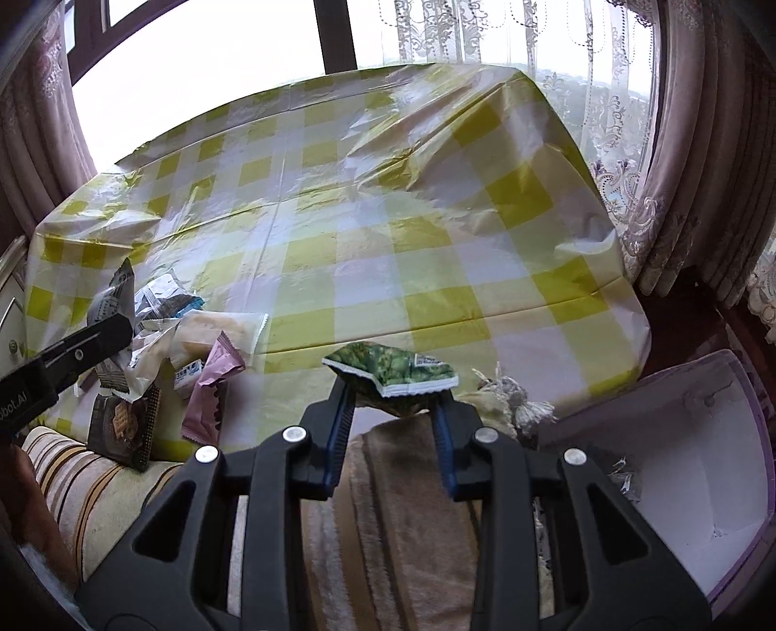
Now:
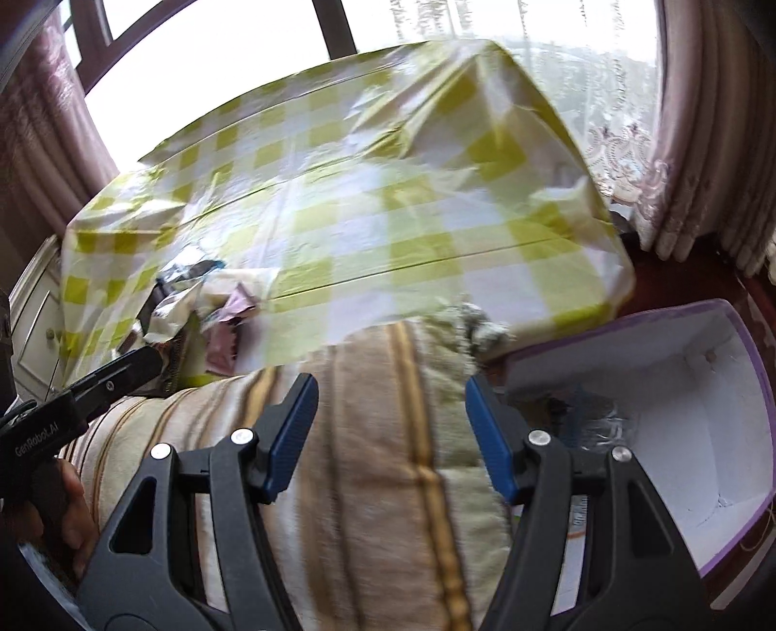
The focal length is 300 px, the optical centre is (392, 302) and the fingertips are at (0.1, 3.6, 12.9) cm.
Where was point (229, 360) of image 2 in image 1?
[213, 430]
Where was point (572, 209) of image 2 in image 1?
[601, 265]
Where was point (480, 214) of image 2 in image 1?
[503, 265]
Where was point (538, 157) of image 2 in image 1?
[566, 205]
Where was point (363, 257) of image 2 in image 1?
[371, 309]
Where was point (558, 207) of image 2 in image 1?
[586, 262]
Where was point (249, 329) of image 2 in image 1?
[235, 392]
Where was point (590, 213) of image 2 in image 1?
[619, 271]
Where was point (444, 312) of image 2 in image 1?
[486, 392]
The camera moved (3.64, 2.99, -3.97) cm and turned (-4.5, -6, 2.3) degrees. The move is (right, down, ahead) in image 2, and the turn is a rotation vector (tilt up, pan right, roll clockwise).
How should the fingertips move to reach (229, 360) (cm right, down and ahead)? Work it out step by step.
Same point in image 1: (213, 430)
Lens distortion: too large to triangulate
Depth ~ 22.6 cm
Right of the camera ~ -14.0 cm
Down from the camera ~ 5.0 cm
From the fingertips = (right, down, depth) - fingertips = (-14.0, 5.0, 22.6) - (0.1, 3.6, 12.9) = (-14.1, 1.4, 9.7) cm
Would the fingertips close on that exact spot? no
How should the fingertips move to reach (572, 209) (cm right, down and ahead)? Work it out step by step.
Same point in image 1: (601, 265)
Lens distortion: too large to triangulate
Depth ~ 22.6 cm
Right of the camera ~ 16.3 cm
Down from the camera ~ -8.4 cm
From the fingertips = (right, down, depth) - fingertips = (16.3, -8.4, 22.6) - (0.1, 3.6, 12.9) = (16.2, -12.0, 9.7) cm
Would the fingertips close on that exact spot? no
